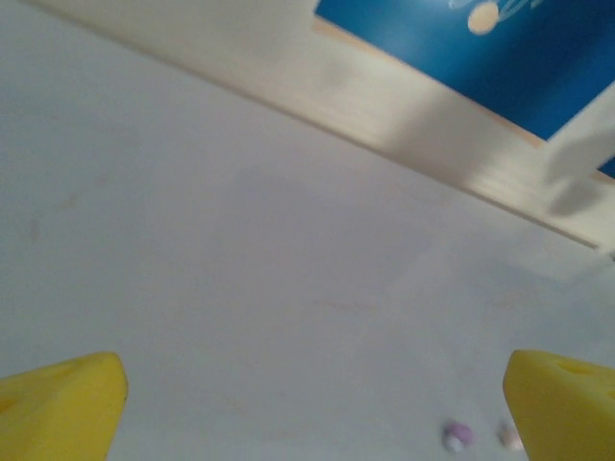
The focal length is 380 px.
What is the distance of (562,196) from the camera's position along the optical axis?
0.680m

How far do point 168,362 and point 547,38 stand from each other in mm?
566

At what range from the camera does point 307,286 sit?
0.344 metres

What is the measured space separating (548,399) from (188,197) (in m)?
0.318

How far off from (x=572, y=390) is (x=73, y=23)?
0.566 meters

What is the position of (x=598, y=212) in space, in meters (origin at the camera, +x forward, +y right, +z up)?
(0.716, 0.555, 0.033)

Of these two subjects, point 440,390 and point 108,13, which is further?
point 108,13

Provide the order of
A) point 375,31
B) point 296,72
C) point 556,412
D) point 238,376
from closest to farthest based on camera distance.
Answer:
point 556,412 < point 238,376 < point 375,31 < point 296,72

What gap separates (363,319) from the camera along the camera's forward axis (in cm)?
35.0

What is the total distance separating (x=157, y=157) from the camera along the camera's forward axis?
14.15 inches

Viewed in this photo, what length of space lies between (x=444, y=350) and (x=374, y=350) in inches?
3.47

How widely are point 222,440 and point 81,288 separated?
13.5 centimetres

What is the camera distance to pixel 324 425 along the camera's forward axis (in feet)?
0.876

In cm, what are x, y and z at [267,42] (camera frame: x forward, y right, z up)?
(47.0, -5.1, 23.4)

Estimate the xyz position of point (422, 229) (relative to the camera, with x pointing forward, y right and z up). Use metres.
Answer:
(0.497, 0.150, 0.001)

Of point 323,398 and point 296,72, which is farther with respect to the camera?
point 296,72

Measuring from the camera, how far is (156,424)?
0.724 ft

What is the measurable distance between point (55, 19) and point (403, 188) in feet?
1.556

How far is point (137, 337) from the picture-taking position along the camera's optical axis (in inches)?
9.72

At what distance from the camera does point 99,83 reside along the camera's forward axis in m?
0.389

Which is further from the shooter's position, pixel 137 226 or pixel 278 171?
pixel 278 171

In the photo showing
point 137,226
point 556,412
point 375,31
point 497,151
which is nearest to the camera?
point 556,412

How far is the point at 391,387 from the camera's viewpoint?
0.315 metres
